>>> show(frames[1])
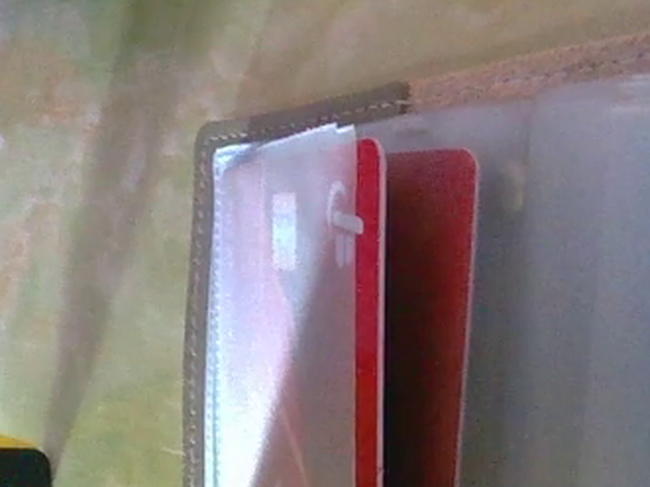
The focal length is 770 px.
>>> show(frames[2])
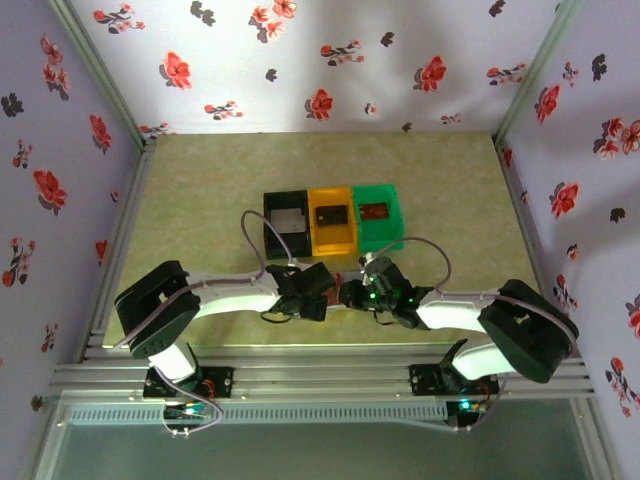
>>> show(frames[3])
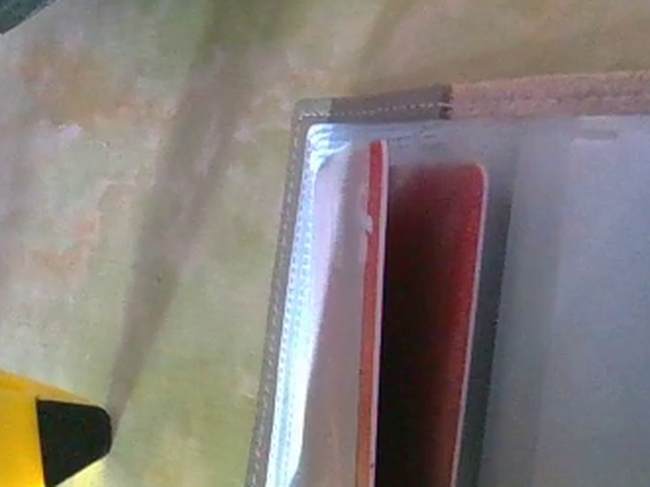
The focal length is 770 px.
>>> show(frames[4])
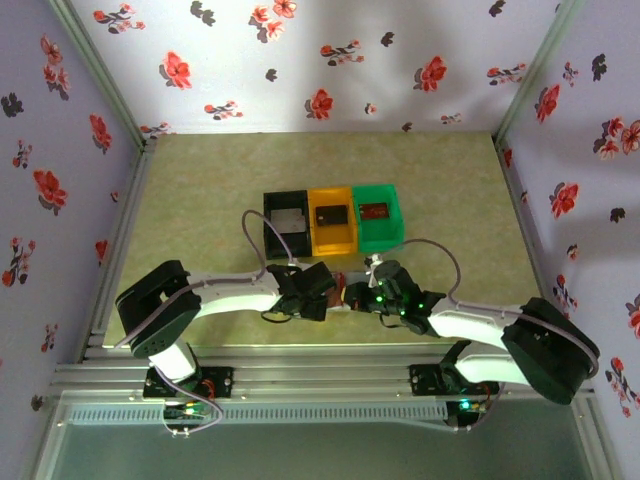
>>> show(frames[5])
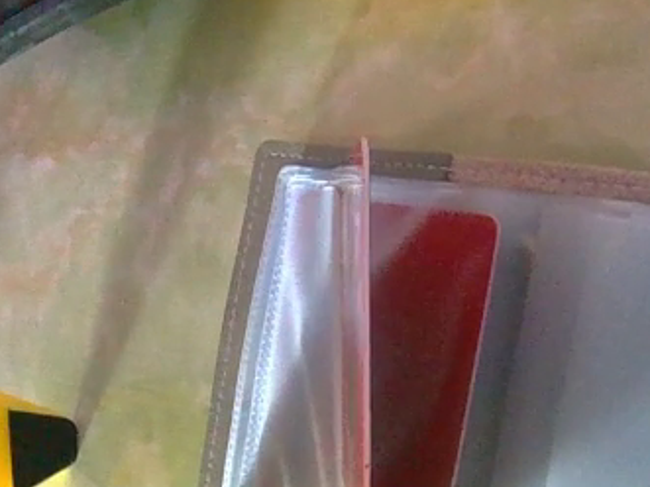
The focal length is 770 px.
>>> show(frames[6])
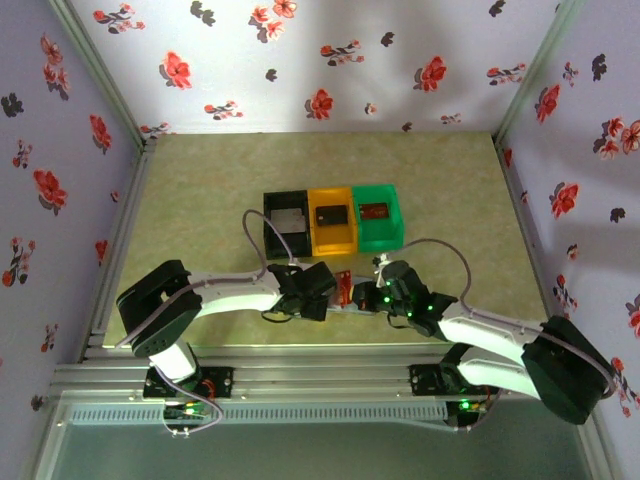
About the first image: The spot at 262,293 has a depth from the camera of 13.3 cm.
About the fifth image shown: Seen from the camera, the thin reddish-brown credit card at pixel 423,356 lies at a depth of 13.8 cm.
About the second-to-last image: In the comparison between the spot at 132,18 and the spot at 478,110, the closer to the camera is the spot at 478,110.
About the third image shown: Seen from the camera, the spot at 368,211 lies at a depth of 11.0 cm.
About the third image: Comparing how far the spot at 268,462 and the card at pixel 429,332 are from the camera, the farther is the spot at 268,462.
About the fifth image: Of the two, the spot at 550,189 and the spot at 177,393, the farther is the spot at 177,393.
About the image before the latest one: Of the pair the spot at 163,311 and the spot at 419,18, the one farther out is the spot at 163,311.
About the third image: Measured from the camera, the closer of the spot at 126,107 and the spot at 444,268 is the spot at 444,268.
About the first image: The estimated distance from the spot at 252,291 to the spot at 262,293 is 0.4 cm.
